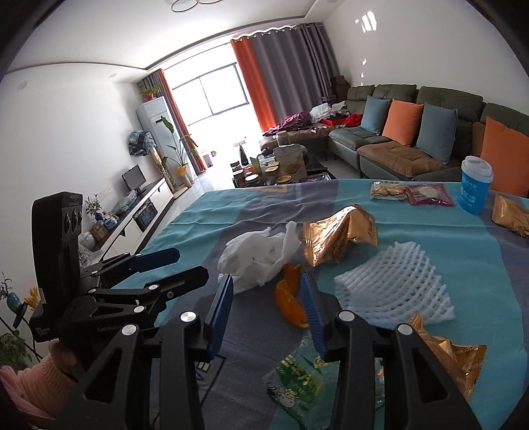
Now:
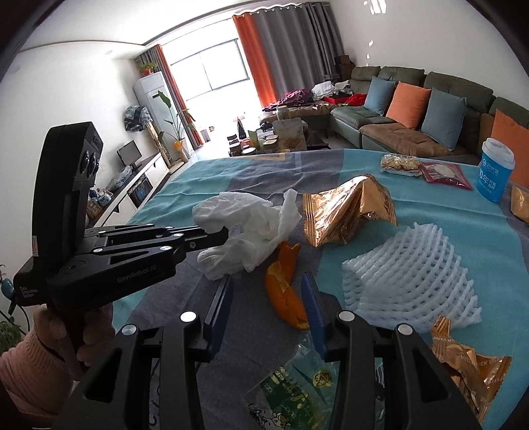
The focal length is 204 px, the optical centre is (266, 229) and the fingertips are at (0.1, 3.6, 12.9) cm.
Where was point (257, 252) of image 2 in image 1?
[267, 271]
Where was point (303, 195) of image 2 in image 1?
[303, 224]
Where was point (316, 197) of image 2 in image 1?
[314, 225]
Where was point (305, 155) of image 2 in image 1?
[305, 187]
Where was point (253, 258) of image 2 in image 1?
[263, 275]
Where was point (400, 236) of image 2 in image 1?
[382, 255]
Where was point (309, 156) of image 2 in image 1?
[308, 188]
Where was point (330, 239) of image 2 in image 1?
[325, 260]
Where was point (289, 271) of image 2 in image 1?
[293, 286]
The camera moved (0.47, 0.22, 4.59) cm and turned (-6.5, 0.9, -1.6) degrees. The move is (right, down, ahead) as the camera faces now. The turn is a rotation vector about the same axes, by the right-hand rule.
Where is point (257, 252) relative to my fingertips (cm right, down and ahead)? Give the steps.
Match in image 1: (267, 271)
Lens distortion: small
Corrected for the turn = (267, 271) rotated by (6.5, -0.9, 1.6) degrees = (263, 247)
Shift in x = 263 - 257 = 6 px, too small to triangulate
Depth ~ 16.0 cm
Right of the camera = (x - centre x) * depth / focal length = (257 - 266) * 16.0 / 204 = -0.7 cm
Down from the camera = (y - centre y) * depth / focal length = (252 - 229) * 16.0 / 204 = 1.8 cm
Offset = (right, down, depth) - fingertips = (-0.7, 1.8, 16.0) - (0.1, 3.6, 12.9) = (-0.8, -1.8, 3.1) cm
Between the fingers? no
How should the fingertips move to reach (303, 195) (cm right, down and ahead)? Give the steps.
Match in image 1: (303, 224)
Lens distortion: small
Corrected for the turn = (303, 224) rotated by (6.5, -0.9, 1.6) degrees = (300, 202)
Shift in y = 202 - 195 = 7 px, too small to triangulate
Depth ~ 22.7 cm
Right of the camera = (x - centre x) * depth / focal length = (303 - 266) * 22.7 / 204 = 4.1 cm
Down from the camera = (y - centre y) * depth / focal length = (195 - 229) * 22.7 / 204 = -3.8 cm
Offset = (right, down, depth) - fingertips = (4.1, -3.8, 22.7) - (0.1, 3.6, 12.9) = (4.0, -7.4, 9.8) cm
Between the fingers? no
